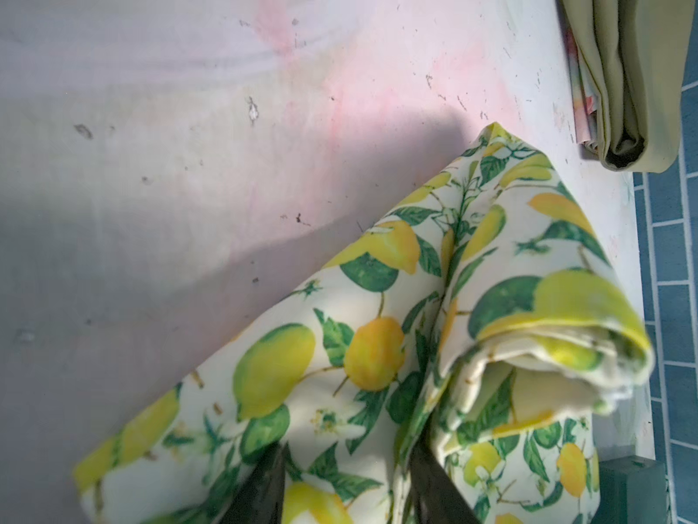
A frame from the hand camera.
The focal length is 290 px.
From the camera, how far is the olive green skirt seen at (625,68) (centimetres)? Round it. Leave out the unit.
30
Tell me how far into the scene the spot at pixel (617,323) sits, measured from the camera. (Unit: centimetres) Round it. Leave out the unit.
6
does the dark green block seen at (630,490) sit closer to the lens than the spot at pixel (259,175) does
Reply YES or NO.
NO
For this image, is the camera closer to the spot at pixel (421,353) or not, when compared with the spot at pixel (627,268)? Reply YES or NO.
YES
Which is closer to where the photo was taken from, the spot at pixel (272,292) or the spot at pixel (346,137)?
spot at pixel (272,292)
